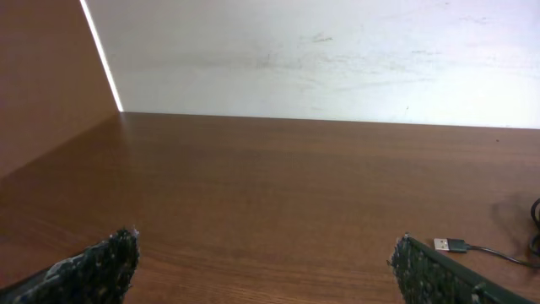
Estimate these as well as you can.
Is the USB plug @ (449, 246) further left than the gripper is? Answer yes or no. no
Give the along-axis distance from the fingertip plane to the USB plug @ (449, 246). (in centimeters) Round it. approximately 15 centimeters
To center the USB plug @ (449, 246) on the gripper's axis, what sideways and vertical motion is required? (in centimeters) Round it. right by 20 centimeters, then down by 15 centimeters
